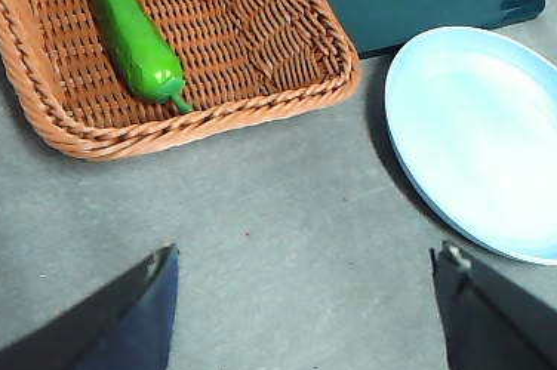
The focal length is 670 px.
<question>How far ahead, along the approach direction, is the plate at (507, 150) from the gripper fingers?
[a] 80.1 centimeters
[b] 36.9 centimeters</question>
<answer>[b] 36.9 centimeters</answer>
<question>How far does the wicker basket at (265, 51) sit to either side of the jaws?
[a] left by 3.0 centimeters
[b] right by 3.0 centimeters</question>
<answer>[a] left by 3.0 centimeters</answer>
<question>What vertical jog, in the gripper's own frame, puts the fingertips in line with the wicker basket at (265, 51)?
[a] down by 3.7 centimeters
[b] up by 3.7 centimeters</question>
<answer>[a] down by 3.7 centimeters</answer>
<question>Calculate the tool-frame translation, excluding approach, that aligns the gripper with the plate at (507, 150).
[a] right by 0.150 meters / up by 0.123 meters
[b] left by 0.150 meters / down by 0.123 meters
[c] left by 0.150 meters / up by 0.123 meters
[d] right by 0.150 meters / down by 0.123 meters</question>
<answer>[d] right by 0.150 meters / down by 0.123 meters</answer>
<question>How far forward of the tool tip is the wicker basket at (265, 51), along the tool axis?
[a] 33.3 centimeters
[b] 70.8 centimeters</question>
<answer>[a] 33.3 centimeters</answer>
